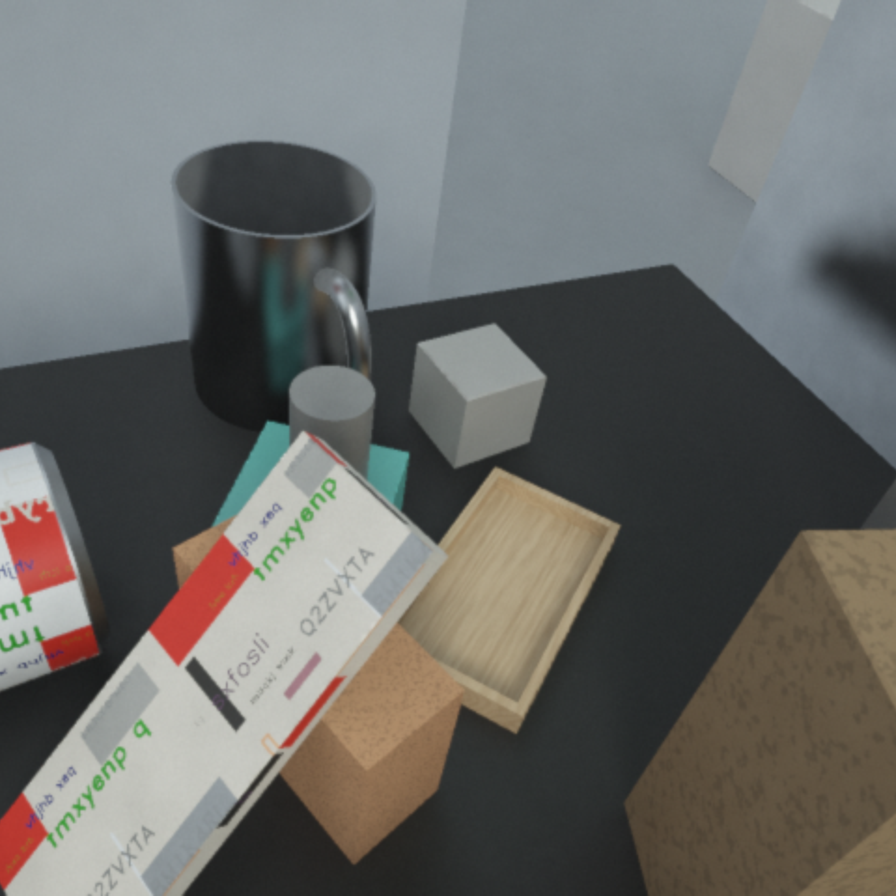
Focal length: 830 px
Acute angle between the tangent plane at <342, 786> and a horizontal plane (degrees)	90°
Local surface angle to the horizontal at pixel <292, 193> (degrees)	90°
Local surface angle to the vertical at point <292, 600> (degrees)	47°
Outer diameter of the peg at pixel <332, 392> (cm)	3.0 cm
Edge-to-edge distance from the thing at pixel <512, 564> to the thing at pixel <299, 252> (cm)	6.1 cm
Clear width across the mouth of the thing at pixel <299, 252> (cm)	7.8 cm
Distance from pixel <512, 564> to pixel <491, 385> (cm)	8.0 cm
